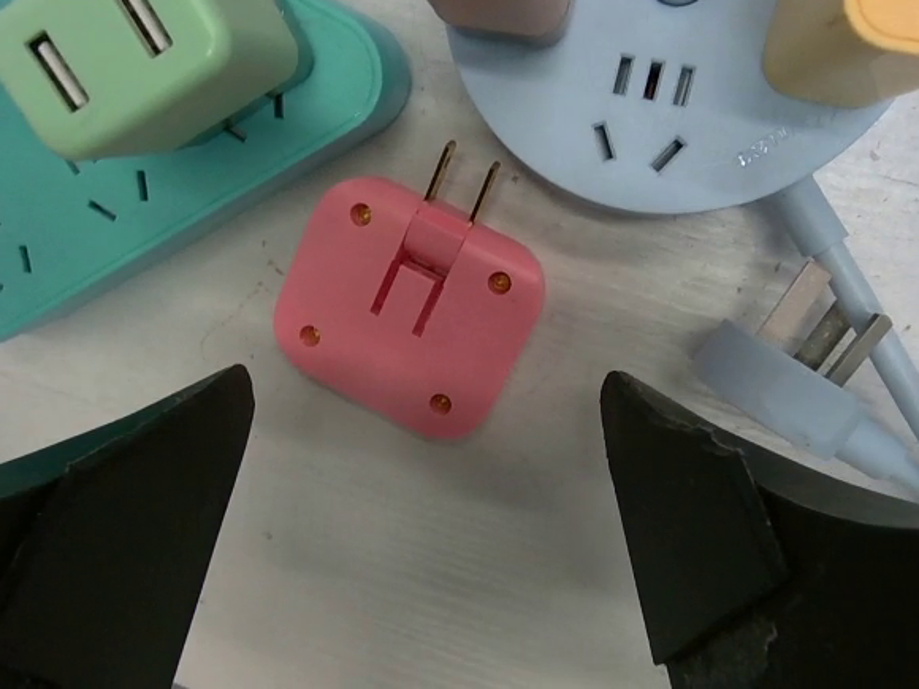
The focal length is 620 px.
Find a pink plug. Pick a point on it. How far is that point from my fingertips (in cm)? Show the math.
Where the fingertips would meet: at (424, 387), depth ≈ 14.9 cm
Pink plug: at (411, 301), depth ≈ 16.1 cm
Ahead = object depth − fingertip depth = 16.1 − 14.9 = 1.2 cm
Right of the fingertips ≈ -0.4 cm
Down from the fingertips ≈ -2.1 cm
Distance = √(ahead² + right² + down²) = √(1.2² + (-0.4)² + (-2.1)²) = 2.5 cm
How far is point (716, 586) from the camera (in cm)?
8.7
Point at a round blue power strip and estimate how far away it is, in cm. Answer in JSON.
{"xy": [688, 137], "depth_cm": 13.0}
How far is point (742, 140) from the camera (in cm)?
12.8
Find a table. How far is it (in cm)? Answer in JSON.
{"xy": [420, 626], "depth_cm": 19.5}
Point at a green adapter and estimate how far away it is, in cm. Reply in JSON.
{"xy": [141, 32], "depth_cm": 9.9}
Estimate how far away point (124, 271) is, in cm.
16.9
